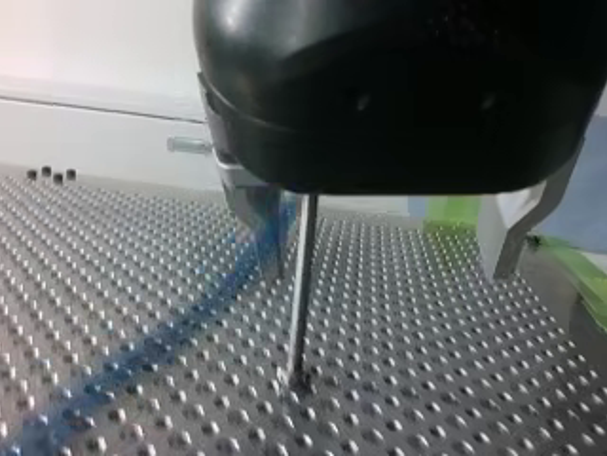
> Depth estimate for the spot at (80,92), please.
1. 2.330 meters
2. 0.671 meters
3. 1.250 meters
3. 1.250 meters
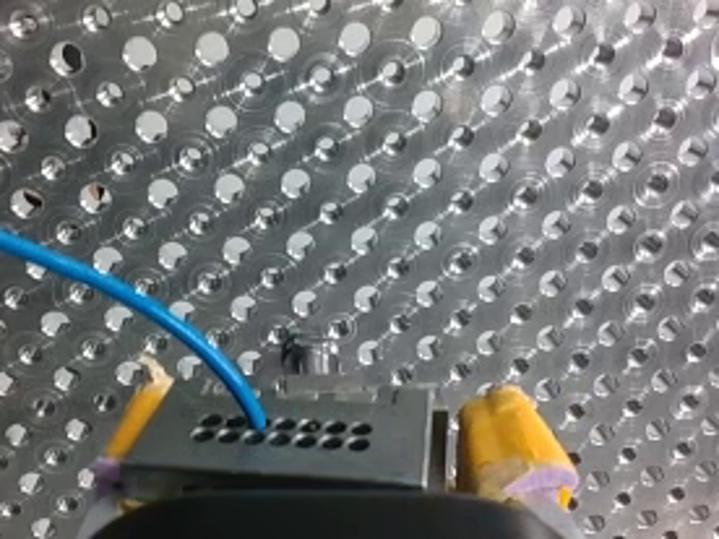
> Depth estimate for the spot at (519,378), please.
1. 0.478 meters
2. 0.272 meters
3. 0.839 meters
2. 0.272 meters
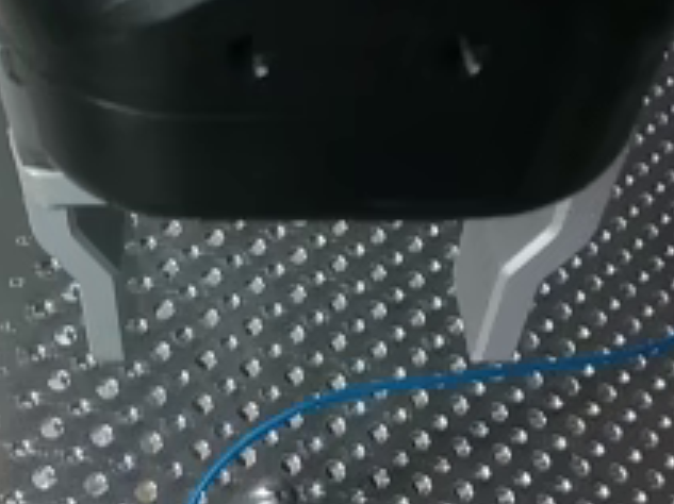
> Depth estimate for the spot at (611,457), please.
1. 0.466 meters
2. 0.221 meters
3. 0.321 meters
1. 0.466 meters
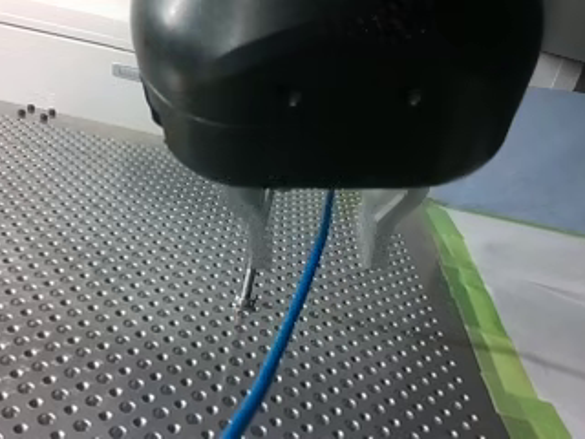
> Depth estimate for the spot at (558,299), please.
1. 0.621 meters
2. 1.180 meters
1. 0.621 meters
